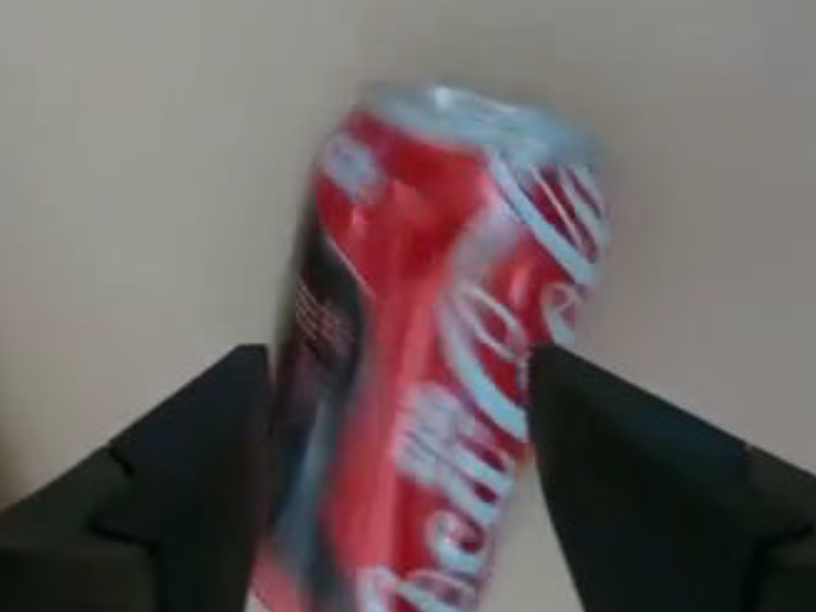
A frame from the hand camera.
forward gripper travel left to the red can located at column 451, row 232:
3.7 centimeters
